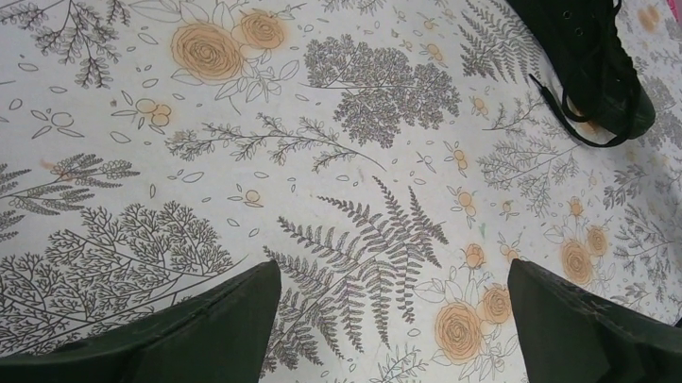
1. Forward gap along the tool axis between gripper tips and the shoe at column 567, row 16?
32.7 centimeters
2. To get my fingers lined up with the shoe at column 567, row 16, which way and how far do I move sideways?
16.6 centimeters right
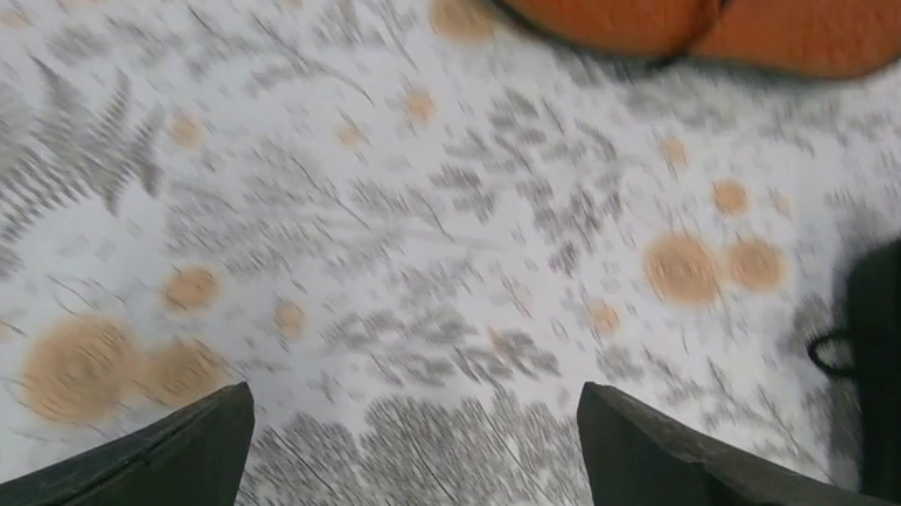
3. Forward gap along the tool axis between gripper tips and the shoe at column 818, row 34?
22.7 centimeters
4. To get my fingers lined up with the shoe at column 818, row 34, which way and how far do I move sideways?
20.8 centimeters right
